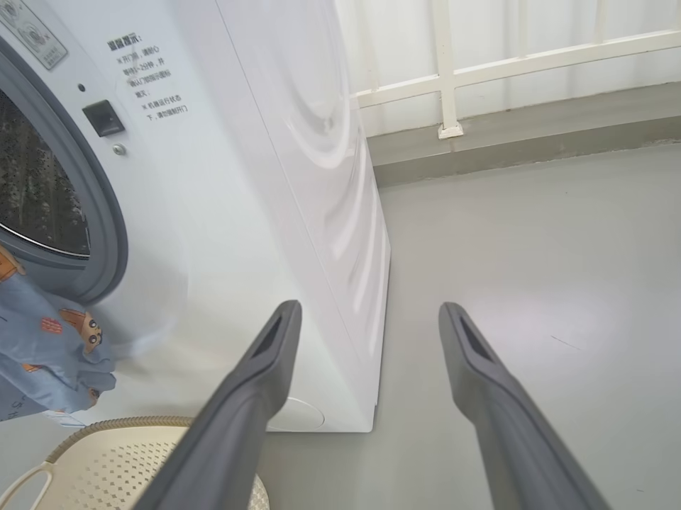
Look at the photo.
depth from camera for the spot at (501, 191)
82.8 cm, roughly.

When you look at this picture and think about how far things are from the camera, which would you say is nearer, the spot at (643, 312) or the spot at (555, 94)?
The spot at (643, 312) is nearer.

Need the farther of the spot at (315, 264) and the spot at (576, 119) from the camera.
That would be the spot at (576, 119).

